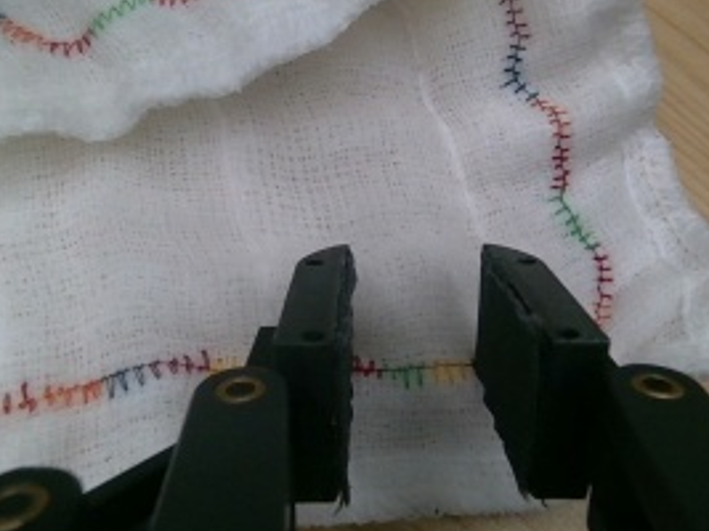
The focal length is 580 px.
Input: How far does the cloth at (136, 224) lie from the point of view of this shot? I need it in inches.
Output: About 3.8in.
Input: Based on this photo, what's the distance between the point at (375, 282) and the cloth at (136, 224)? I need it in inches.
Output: About 1.6in.
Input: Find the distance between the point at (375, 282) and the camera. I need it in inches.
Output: About 3.9in.
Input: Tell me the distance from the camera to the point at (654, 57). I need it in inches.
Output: About 5.2in.
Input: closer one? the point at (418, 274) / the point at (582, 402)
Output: The point at (582, 402).
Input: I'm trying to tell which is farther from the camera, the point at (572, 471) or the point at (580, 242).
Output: The point at (580, 242).
